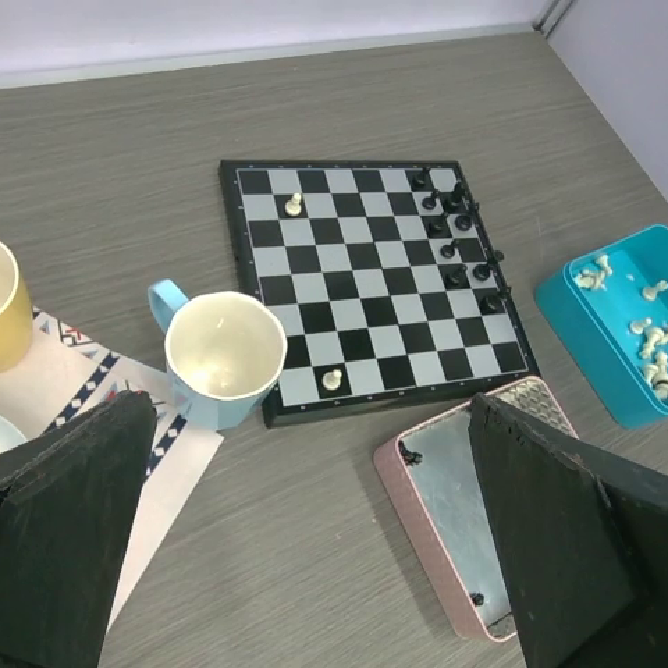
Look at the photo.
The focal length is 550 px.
Question: So is the pink tray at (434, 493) closer to the fingertips, or the blue cup?
Answer: The blue cup, it's closer.

